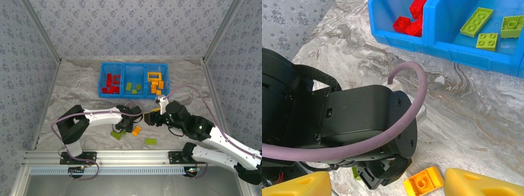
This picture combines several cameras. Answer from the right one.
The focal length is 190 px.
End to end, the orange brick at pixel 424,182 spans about 6.1 centimeters.
